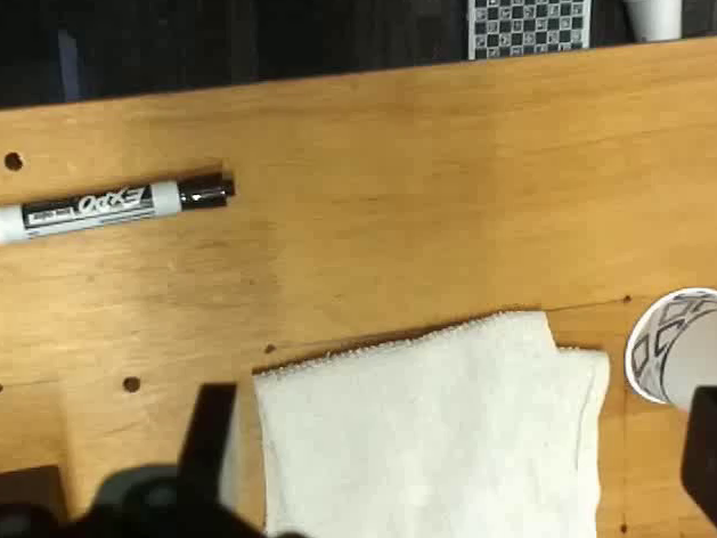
Any idea how far point (x=35, y=302) is from point (x=292, y=393)? Answer in centimetres.
14.6
Camera-to-point (x=480, y=219) range? Answer in centimetres.
47.0
dist point (x=510, y=334) to point (x=421, y=259)? Answer in centimetres.
6.8
Which is nearest the camera out of point (x=2, y=16) and point (x=510, y=334)?
point (x=510, y=334)
distance camera point (x=587, y=179)
Answer in centimetres.
47.9
From this vantage point, how far off is point (x=421, y=259)? Answer in centimetres.
46.8
What distance separates point (x=2, y=16) from point (x=587, y=179)? Answer in centimetres.
104.5
what is distance of point (x=35, y=302) to the camera
Answer in centimetres.
42.6
